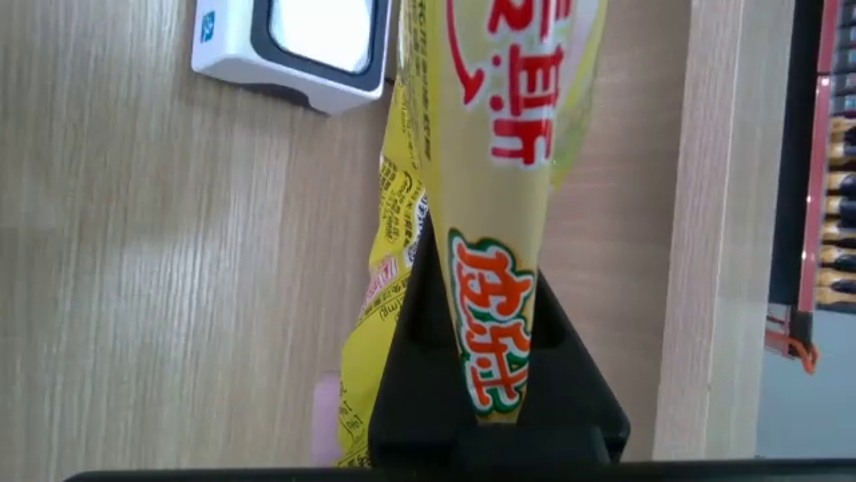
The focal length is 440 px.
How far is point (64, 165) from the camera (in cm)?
23.5
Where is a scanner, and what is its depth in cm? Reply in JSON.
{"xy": [297, 48], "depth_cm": 26.9}
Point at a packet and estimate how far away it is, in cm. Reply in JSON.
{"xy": [483, 174], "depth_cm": 5.0}
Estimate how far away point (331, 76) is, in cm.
28.7
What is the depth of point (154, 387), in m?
0.273
